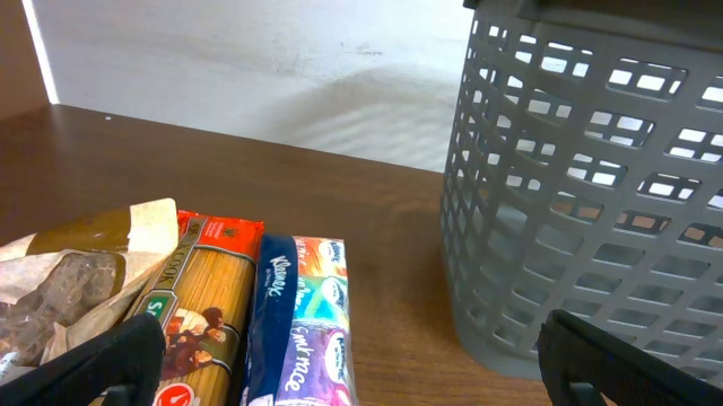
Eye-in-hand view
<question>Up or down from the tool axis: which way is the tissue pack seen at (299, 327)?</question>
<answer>Down</answer>
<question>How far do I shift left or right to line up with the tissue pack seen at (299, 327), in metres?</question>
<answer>0.039 metres to the left</answer>
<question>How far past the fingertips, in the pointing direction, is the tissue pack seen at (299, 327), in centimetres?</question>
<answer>Approximately 10.1 centimetres</answer>
